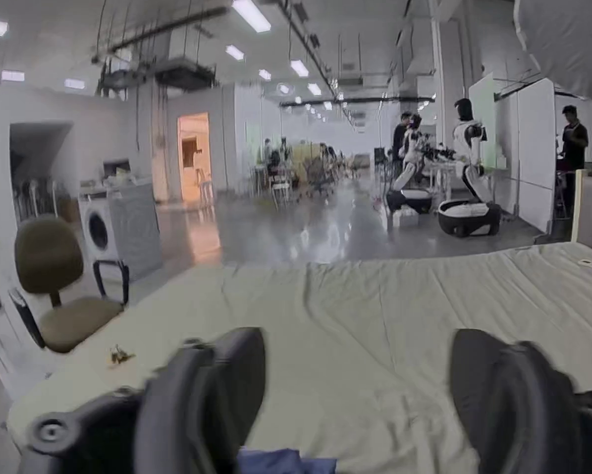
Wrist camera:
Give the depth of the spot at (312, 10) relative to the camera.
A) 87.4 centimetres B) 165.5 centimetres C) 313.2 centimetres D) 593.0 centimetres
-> D
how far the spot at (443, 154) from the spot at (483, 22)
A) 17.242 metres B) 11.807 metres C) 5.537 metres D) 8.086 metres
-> C
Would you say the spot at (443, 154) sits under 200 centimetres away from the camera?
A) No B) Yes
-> A
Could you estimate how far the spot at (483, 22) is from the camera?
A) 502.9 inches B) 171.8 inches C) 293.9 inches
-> B
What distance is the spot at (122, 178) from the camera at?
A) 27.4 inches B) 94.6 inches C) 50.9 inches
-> B
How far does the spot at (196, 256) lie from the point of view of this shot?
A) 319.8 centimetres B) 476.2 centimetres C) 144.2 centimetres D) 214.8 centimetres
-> A
